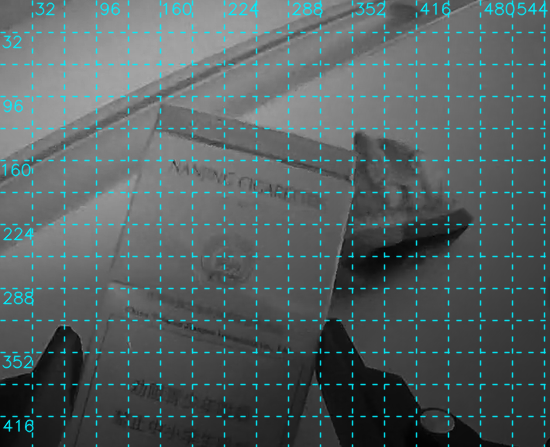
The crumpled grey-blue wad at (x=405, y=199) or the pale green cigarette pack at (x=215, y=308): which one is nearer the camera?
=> The pale green cigarette pack
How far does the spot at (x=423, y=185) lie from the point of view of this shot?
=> 0.162 m
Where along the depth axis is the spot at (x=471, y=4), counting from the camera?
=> 0.315 m
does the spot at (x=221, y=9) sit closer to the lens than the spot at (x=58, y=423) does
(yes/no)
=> No
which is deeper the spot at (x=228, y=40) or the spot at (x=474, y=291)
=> The spot at (x=228, y=40)
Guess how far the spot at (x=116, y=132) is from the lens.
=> 0.218 m
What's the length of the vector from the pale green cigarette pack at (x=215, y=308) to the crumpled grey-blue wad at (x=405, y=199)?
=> 0.078 m
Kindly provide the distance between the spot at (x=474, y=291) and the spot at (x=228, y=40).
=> 0.196 m
